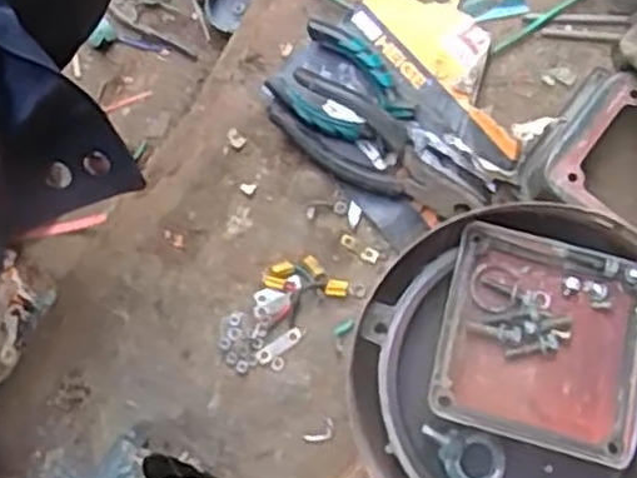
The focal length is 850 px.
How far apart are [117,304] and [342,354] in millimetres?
154

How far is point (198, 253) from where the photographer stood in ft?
1.898

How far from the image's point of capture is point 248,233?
57.8cm

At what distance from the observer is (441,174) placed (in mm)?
563

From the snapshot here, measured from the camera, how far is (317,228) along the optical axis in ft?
1.884

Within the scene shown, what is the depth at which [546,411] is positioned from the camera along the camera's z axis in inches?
19.07

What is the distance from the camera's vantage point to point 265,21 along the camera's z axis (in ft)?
2.059

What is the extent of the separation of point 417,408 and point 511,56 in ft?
0.823

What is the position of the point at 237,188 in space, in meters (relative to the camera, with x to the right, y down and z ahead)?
(-0.056, -0.036, 0.585)

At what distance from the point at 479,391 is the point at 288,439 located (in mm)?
140

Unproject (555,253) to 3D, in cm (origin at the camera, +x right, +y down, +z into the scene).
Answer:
(13.6, 0.7, 49.8)

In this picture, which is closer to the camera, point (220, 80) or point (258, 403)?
point (258, 403)

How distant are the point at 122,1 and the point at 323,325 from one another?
0.383 meters

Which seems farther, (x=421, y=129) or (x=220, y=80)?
(x=220, y=80)

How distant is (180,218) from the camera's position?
58.7 centimetres

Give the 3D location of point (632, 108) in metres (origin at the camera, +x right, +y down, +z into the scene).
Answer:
(0.199, -0.084, 0.534)

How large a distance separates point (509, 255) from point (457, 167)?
0.295 ft

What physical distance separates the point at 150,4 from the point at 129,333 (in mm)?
338

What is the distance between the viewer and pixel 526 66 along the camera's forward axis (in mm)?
585

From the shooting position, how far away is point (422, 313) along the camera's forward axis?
50.5 centimetres
